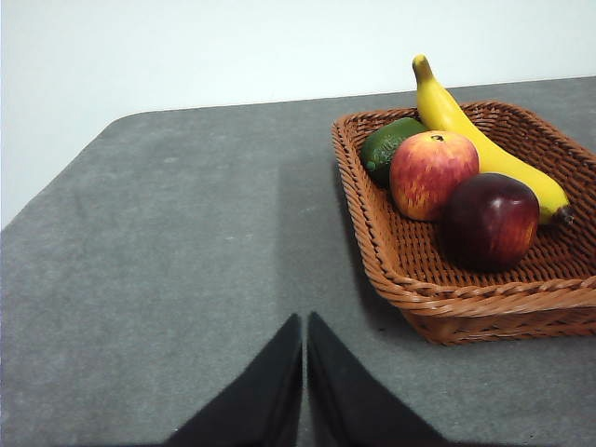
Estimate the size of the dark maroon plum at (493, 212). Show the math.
Physical size ≈ 6.7 cm
Endpoints: (466, 268), (511, 178)
Size in pixels = sqrt((511 - 466)^2 + (268 - 178)^2) = 101 px
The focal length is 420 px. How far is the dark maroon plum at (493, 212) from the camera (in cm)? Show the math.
Depth = focal length * physical size / size in pixels = 420 * 6.7 / 101 = 27.9 cm
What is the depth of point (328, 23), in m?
0.649
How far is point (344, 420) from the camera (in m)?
0.072
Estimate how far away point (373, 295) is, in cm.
29.9
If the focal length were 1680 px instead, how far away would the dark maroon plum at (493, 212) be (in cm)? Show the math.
Depth = focal length * physical size / size in pixels = 1680 * 6.7 / 101 = 111.4 cm
